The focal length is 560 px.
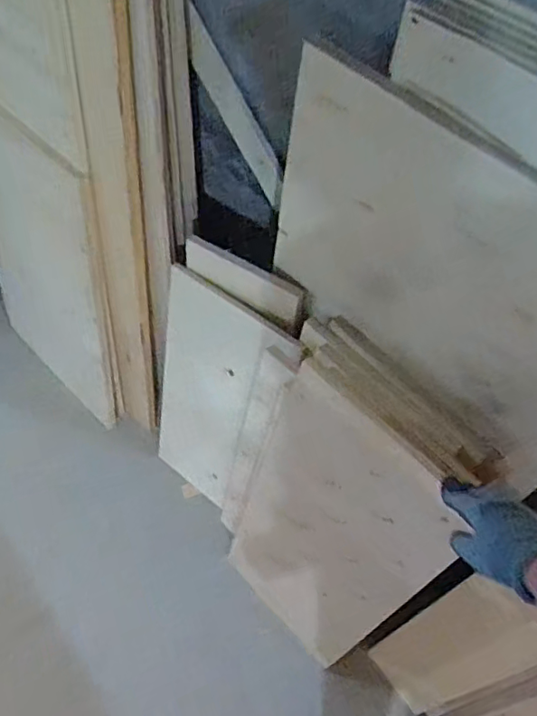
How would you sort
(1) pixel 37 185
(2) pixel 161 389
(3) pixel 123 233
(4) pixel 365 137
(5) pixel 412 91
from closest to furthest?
(5) pixel 412 91
(4) pixel 365 137
(3) pixel 123 233
(1) pixel 37 185
(2) pixel 161 389

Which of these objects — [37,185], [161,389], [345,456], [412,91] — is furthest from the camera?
[161,389]

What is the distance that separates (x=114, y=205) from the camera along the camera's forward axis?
2.925 ft

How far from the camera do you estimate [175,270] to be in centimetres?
98.8

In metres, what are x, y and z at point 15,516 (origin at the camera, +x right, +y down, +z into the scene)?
(-0.607, 0.381, 1.350)

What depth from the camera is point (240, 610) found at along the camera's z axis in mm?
1152

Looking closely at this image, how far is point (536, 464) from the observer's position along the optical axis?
718mm

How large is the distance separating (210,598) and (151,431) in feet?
1.319

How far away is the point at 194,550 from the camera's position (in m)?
1.211

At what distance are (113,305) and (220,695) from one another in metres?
0.789

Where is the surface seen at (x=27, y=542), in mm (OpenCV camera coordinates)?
(-564, 433, 1315)

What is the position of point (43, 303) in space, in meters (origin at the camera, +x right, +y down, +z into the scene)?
(-0.515, -0.125, 1.288)

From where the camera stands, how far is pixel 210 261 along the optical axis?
937 mm

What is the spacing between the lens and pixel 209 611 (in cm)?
115.9

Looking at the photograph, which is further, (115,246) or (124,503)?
(124,503)

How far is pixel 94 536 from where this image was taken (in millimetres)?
1297

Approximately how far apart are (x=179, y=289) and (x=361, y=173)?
0.437 meters

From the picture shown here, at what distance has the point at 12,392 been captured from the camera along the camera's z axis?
1.476 metres

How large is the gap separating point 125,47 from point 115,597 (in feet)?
3.524

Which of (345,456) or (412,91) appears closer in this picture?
(412,91)

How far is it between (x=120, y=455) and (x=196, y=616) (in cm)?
41.7

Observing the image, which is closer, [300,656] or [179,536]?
[300,656]

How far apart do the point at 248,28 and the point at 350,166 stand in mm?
341
